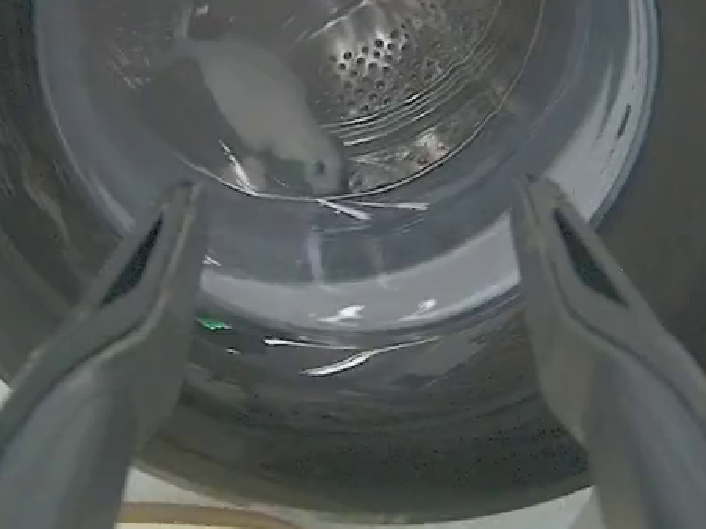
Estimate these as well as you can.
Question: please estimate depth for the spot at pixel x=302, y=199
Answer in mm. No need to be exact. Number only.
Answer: 489

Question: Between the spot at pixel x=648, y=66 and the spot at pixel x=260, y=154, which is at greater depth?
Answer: spot at pixel x=260, y=154

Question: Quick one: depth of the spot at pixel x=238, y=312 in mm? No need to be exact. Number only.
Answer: 472

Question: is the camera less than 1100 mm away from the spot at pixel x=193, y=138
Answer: Yes

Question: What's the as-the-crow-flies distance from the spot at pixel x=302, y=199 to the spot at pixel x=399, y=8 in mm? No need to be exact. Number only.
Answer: 137

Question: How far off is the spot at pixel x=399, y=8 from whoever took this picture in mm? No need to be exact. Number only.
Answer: 425

